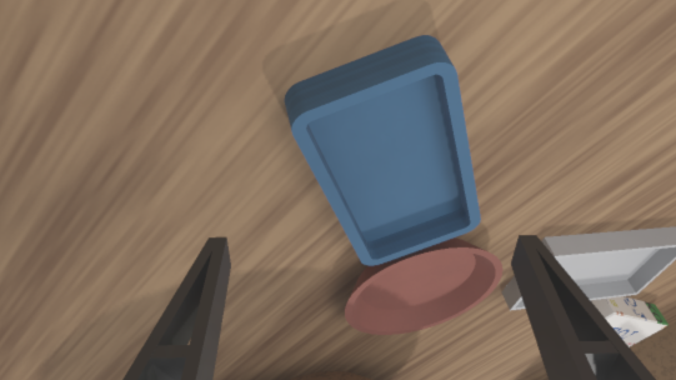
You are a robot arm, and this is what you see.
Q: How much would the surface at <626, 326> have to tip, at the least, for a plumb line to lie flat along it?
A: about 90°
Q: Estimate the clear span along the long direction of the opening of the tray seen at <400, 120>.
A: about 8cm
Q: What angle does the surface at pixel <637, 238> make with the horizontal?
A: about 90°
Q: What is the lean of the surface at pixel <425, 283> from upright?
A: about 90°
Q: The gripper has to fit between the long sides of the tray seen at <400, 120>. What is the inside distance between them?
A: about 4cm
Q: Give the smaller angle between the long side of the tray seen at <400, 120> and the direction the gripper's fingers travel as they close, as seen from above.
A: about 73°
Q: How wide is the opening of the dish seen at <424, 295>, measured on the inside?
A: about 6cm
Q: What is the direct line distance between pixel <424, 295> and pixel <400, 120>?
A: about 12cm
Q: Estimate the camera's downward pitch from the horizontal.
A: about 37°
